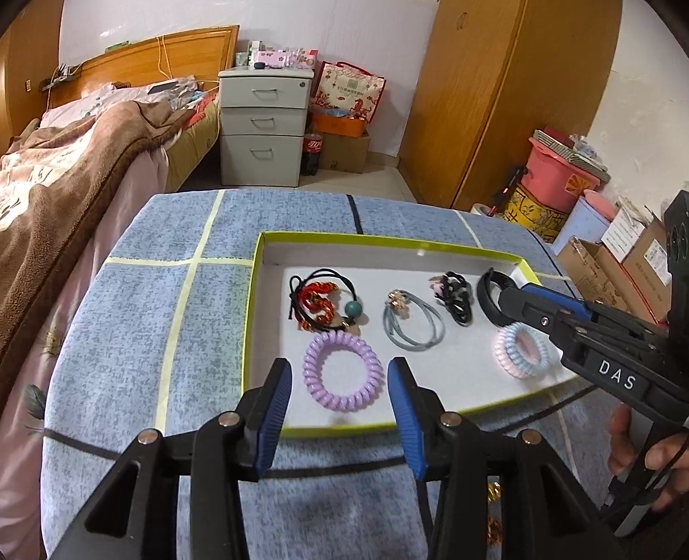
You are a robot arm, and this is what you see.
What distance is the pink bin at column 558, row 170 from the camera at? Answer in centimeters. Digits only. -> 73.2
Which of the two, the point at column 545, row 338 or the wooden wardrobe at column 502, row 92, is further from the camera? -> wooden wardrobe at column 502, row 92
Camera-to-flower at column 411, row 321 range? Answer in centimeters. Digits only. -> 21.9
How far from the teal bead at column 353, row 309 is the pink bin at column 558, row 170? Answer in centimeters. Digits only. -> 101.3
